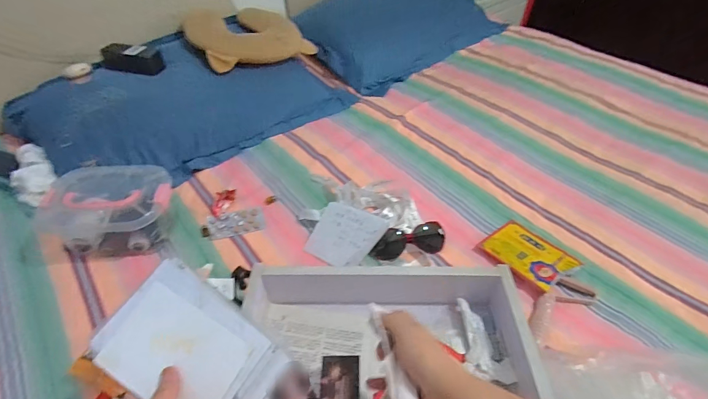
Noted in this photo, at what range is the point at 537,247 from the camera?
26.33 inches

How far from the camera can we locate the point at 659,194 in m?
0.788

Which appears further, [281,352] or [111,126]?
[111,126]

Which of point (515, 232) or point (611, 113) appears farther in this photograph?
point (611, 113)

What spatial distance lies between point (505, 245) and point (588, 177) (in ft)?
1.072

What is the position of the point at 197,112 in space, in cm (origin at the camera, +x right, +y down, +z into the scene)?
(-36.0, -20.1, 85.0)

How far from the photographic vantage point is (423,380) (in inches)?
13.77

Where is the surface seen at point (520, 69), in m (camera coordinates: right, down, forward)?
(0.533, -0.415, 1.182)

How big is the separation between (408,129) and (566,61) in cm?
81.8

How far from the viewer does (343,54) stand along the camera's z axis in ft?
3.679

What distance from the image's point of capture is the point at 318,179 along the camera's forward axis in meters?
0.801

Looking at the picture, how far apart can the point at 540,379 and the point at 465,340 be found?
12.1 centimetres

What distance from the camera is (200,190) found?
78.8 cm

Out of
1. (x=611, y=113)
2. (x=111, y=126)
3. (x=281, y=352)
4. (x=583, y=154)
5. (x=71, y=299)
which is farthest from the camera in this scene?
(x=611, y=113)

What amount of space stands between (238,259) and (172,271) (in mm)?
285

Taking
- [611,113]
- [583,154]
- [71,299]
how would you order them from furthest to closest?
[611,113]
[583,154]
[71,299]

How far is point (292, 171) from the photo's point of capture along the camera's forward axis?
82.5cm

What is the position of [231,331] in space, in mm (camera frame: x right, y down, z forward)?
(-117, 126, 353)

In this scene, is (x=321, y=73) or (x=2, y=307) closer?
(x=2, y=307)

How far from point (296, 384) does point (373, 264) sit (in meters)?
0.227

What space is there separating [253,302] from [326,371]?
0.465 ft

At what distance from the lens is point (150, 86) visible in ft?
2.723

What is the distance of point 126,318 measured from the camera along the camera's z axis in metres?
0.360
